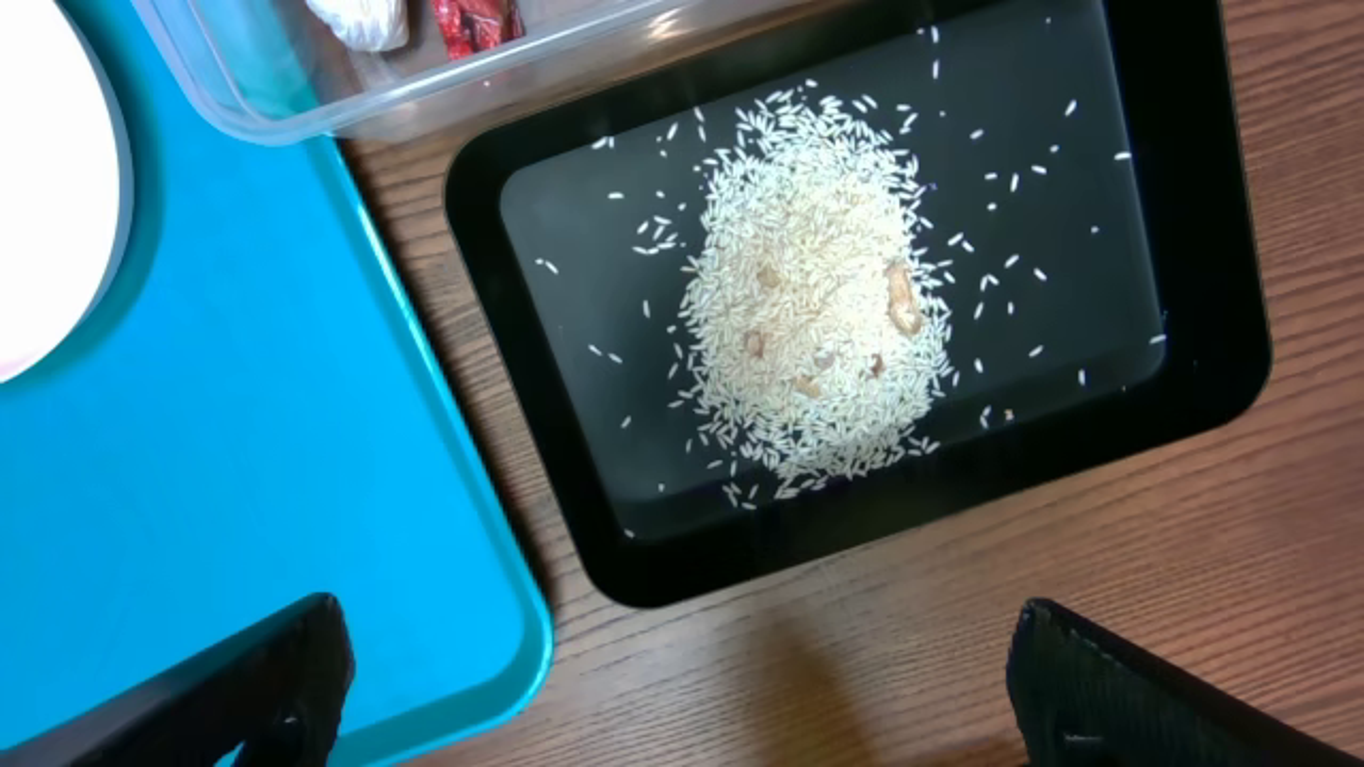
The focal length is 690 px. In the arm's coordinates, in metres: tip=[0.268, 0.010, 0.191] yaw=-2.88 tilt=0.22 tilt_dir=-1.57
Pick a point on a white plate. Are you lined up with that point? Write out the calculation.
White plate: at (65, 139)
Spot straight below the gripper: (651, 364)
Offset right in the image ≈ -0.222 m
Offset up in the image ≈ 0.088 m
Image right, in the arm's axes = (cos(yaw), sin(yaw)) = (cos(-2.88), sin(-2.88)) = (-0.966, -0.259)
Image up, in the arm's axes = (-sin(yaw), cos(yaw)) = (0.259, -0.966)
Move = offset right × image right + offset up × image up = -0.222 × (-0.966, -0.259) + 0.088 × (0.259, -0.966) = (0.237, -0.028) m
Goal = tip + move = (0.268, 0.010) + (0.237, -0.028) = (0.505, -0.018) m
Distance to move = √(0.237² + (-0.028)²) = 0.239 m
Lined up (within 0.02 m)? 0.239 ≥ 0.02, so no
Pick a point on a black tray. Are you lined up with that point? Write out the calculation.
Black tray: at (1154, 275)
Spot straight below the gripper: (651, 364)
Offset right in the image ≈ 0.209 m
Offset up in the image ≈ 0.037 m
Image right, in the arm's axes = (cos(yaw), sin(yaw)) = (cos(-2.88), sin(-2.88)) = (-0.966, -0.259)
Image up, in the arm's axes = (-sin(yaw), cos(yaw)) = (0.259, -0.966)
Move = offset right × image right + offset up × image up = 0.209 × (-0.966, -0.259) + 0.037 × (0.259, -0.966) = (-0.192, -0.090) m
Goal = tip + move = (0.268, 0.010) + (-0.192, -0.090) = (0.076, -0.080) m
Distance to move = √((-0.192)² + (-0.090)²) = 0.212 m
Lined up (within 0.02 m)? 0.212 ≥ 0.02, so no
